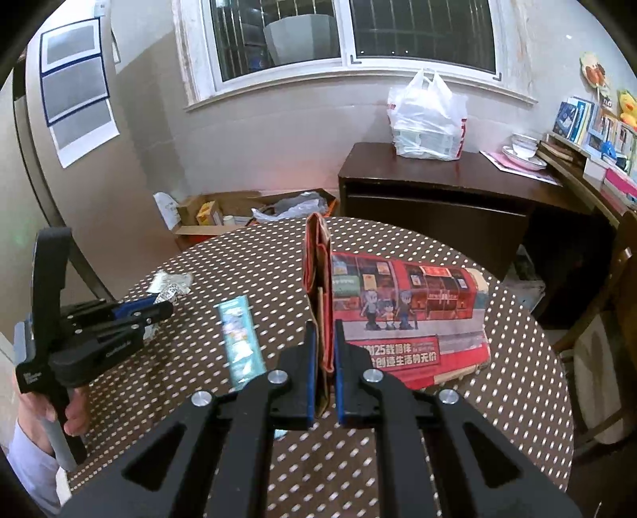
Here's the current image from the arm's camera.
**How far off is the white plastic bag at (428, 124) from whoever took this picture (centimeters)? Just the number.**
62.2

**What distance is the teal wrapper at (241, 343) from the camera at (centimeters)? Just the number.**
20.7

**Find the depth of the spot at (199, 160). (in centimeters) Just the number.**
114.9

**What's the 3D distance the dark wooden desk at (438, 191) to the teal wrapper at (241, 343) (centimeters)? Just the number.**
61.0

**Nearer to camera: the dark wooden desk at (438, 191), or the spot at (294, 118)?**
dark wooden desk at (438, 191)

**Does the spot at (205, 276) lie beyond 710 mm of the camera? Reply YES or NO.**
NO

